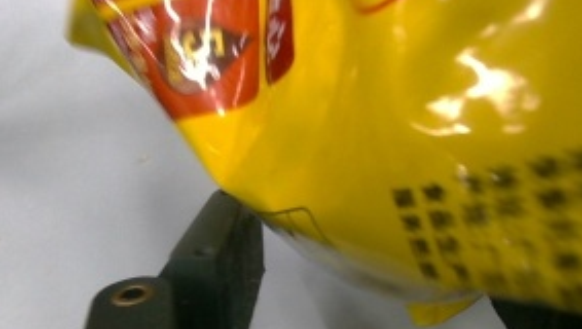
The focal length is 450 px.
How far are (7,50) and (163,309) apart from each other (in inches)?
9.08

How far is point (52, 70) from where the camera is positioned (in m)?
0.225

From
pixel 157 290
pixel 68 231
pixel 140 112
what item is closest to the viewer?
pixel 157 290

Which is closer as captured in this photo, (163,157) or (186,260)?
(186,260)

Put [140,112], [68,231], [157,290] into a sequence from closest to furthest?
[157,290], [68,231], [140,112]

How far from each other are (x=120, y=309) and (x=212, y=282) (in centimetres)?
1.3

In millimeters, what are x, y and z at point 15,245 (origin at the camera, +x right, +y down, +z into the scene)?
(-95, 29, 163)

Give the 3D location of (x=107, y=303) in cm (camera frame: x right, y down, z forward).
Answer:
(-2.6, 2.0, 6.6)

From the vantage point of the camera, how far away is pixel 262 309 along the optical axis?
0.128 m

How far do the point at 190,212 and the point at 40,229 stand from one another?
0.056 m

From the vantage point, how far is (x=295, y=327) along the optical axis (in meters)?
0.123

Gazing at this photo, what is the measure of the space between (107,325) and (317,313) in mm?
73

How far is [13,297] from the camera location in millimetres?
150

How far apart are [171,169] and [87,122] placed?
0.052 metres

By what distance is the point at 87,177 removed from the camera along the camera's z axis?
0.579 feet

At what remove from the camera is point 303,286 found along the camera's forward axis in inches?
5.10

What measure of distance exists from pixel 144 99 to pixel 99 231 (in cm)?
6.4

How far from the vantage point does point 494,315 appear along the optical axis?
0.366 ft

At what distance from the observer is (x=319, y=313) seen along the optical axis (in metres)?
0.123

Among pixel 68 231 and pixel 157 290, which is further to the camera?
pixel 68 231

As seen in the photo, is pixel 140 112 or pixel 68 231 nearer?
pixel 68 231

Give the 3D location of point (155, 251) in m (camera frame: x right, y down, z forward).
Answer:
(-0.044, 0.029, 0.149)

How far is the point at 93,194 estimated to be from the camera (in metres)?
0.170
